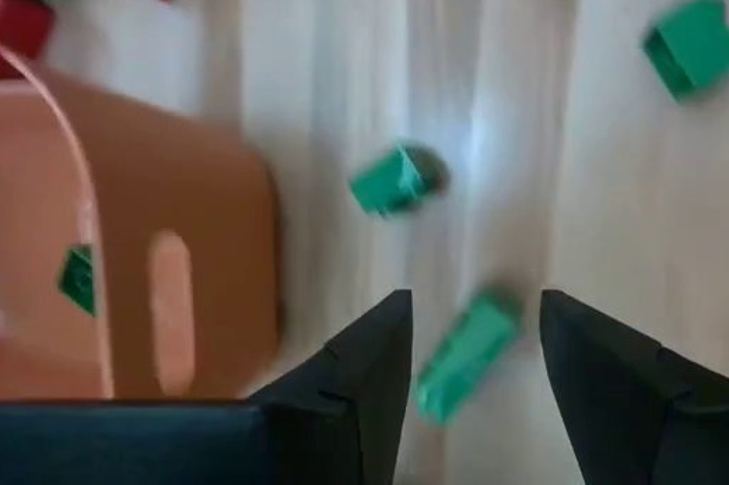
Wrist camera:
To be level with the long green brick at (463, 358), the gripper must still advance 8.1 cm.
